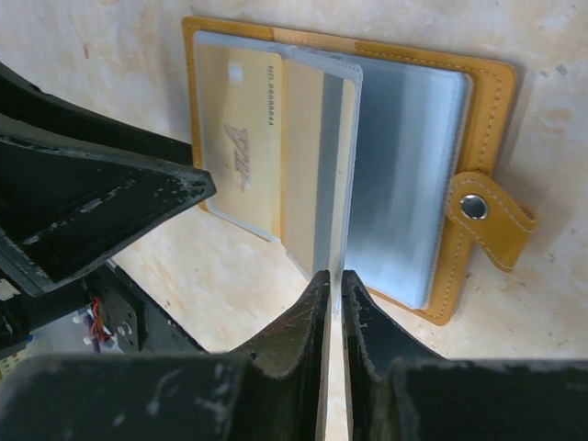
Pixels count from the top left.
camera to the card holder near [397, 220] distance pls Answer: ~152 millimeters
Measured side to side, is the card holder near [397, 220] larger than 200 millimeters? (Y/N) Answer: N
